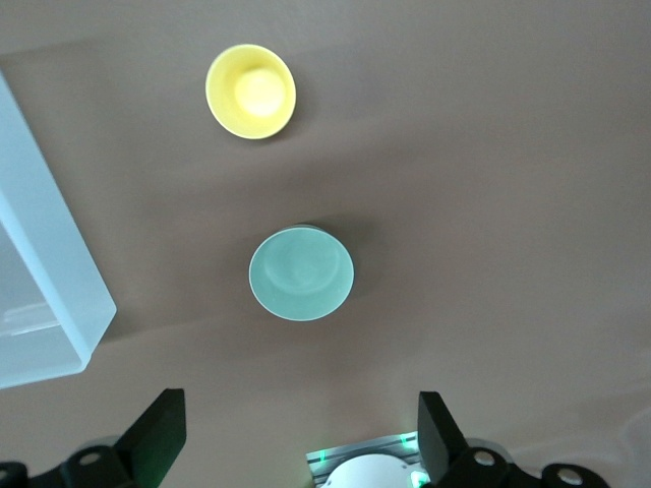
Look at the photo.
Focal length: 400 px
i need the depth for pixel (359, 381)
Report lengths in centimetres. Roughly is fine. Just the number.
57
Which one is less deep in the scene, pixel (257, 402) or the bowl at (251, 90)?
bowl at (251, 90)
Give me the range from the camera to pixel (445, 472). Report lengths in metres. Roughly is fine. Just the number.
0.11
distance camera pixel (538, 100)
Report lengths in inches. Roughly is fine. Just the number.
17
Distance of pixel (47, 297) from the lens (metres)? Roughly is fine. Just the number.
0.38
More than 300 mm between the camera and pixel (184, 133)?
Yes.
